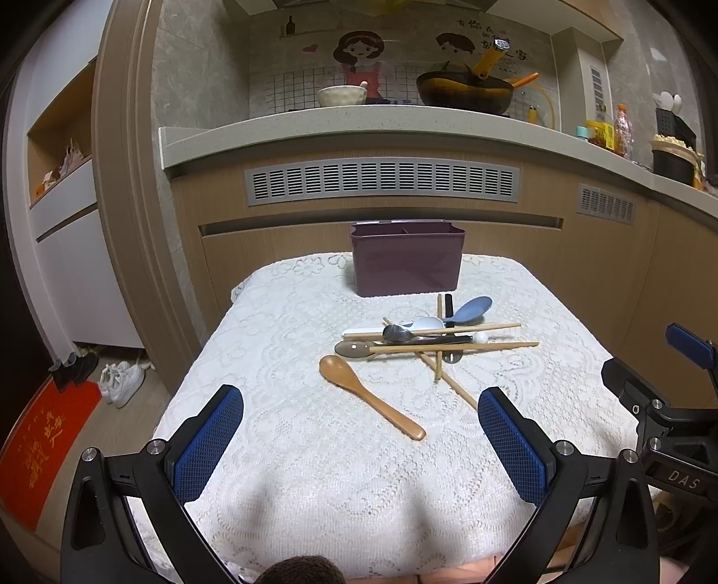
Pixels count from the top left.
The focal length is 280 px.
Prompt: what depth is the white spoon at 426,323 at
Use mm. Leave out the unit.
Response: 349

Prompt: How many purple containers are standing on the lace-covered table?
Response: There is one purple container on the table.

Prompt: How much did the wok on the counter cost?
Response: The photo can't show what the wok cost, so I can't tell.

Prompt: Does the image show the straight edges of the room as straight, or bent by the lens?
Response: The lens bends them, with the counter and door frame looking curved in a wide-angle, fisheye way.

